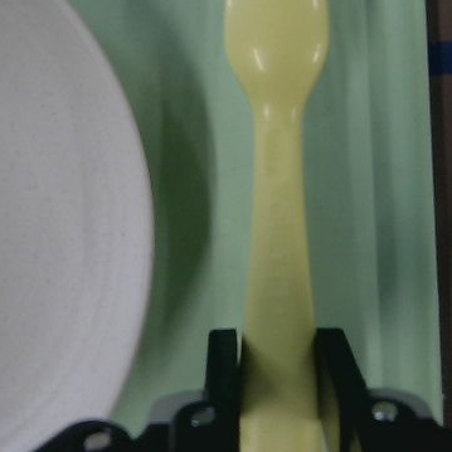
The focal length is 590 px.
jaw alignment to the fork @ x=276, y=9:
Left by 0.000 m and up by 0.098 m.
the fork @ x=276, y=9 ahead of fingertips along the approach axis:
0.011 m.
